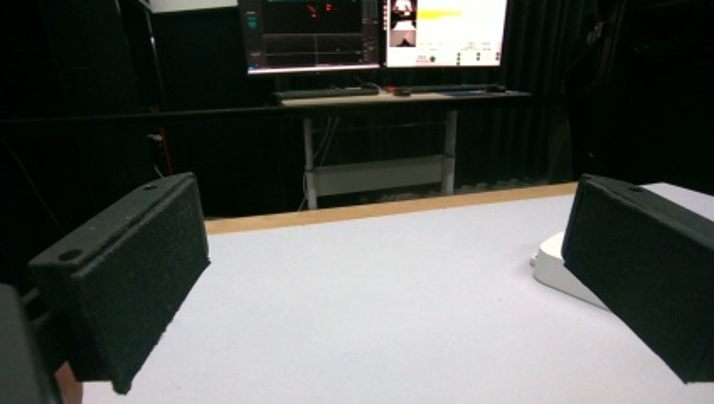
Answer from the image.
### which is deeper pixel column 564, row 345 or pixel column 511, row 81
That would be pixel column 511, row 81.

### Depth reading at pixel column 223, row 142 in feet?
It's 6.6 ft away.

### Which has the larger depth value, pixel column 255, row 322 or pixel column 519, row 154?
The more distant is pixel column 519, row 154.

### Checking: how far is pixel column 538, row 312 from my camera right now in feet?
That's 1.0 ft.

